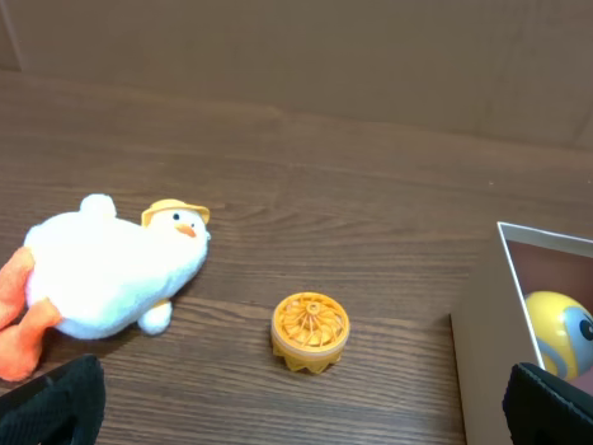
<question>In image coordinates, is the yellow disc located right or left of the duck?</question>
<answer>Right.</answer>
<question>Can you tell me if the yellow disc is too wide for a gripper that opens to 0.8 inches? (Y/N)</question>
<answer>Y.</answer>
